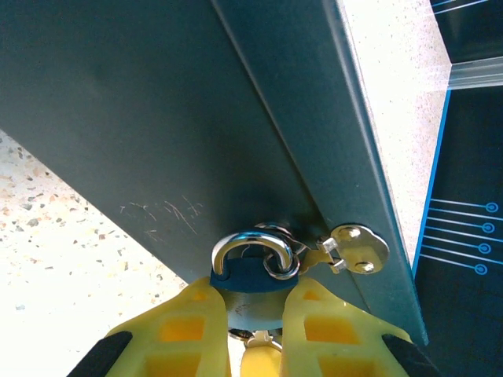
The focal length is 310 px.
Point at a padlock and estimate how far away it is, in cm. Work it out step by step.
Pixel: (254, 287)
Edge pixels: (210, 276), (296, 283)
Apparent span = sqrt((296 - 210)**2 + (283 - 276)**2) = 86 px
Actual span ~ 2.4 cm
Distance from the camera = focal length * actual span / apparent span = 310 * 2.4 / 86 = 8.7 cm
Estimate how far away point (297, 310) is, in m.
0.072
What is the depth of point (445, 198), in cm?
59.0
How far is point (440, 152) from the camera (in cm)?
61.3
